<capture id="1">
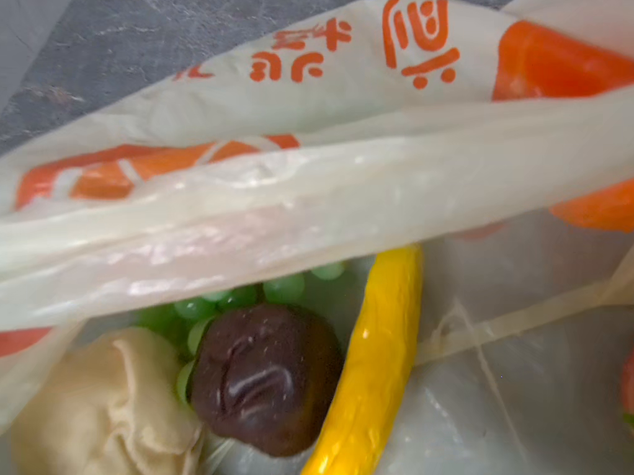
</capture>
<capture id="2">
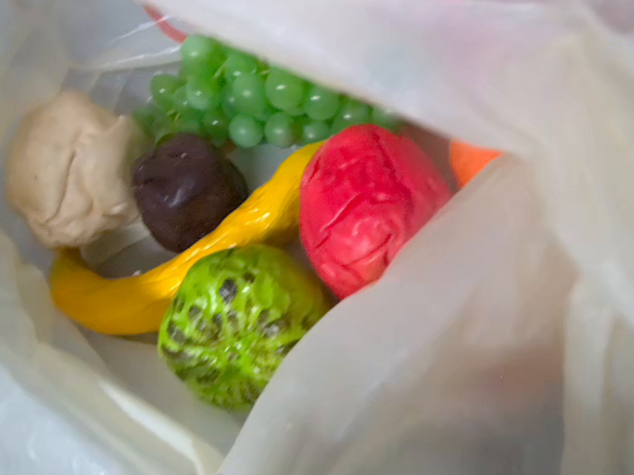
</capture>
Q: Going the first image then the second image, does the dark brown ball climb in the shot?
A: yes
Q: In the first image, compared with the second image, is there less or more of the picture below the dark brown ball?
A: less
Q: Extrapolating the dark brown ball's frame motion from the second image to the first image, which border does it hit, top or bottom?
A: bottom
